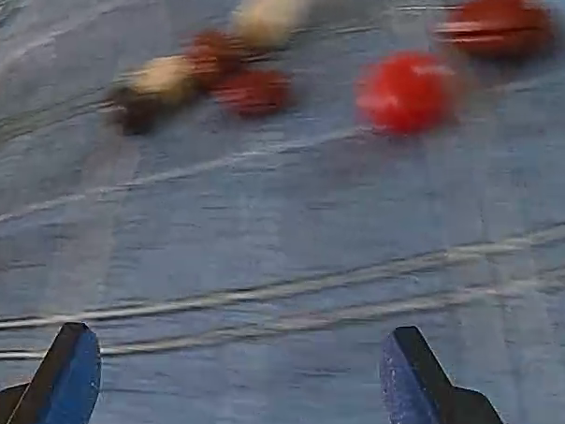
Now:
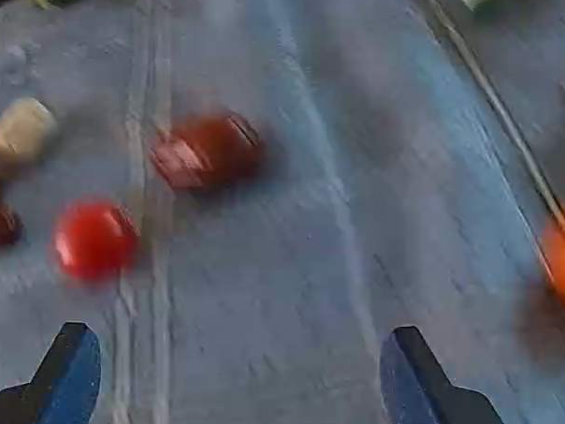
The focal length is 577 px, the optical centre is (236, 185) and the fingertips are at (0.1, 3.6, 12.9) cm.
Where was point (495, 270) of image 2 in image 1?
out of view
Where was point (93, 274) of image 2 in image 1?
[413, 125]
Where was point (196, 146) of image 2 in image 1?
[492, 21]
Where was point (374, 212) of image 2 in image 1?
out of view
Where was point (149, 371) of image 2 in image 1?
[498, 213]
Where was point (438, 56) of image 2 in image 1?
out of view
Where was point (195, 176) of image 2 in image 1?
[497, 45]
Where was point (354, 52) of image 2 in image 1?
out of view
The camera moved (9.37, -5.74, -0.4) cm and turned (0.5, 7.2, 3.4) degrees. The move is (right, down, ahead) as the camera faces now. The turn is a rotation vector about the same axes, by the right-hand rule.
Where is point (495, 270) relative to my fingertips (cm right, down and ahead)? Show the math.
Match in image 1: out of view, so can't triangulate
Depth by eye: about 16.3 cm
Right of the camera: about 7.9 cm
Down from the camera: about 2.6 cm
From the fingertips = (right, down, depth) - fingertips = (7.9, 2.6, 16.3) - (0.1, 3.6, 12.9) = (7.8, -1.0, 3.4) cm
Would the fingertips close on that exact spot? no
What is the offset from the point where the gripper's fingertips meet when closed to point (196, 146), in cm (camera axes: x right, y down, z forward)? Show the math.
Match in image 1: (492, 21)
Lens distortion: too large to triangulate
Depth by eye: about 22.3 cm
Right of the camera = (x - centre x) * depth / focal length = (196 - 236) * 22.3 / 577 = -1.5 cm
Down from the camera = (y - centre y) * depth / focal length = (146 - 185) * 22.3 / 577 = -1.5 cm
From the fingertips = (right, down, depth) - fingertips = (-1.5, -1.5, 22.3) - (0.1, 3.6, 12.9) = (-1.6, -5.1, 9.4) cm
Would the fingertips close on that exact spot? no
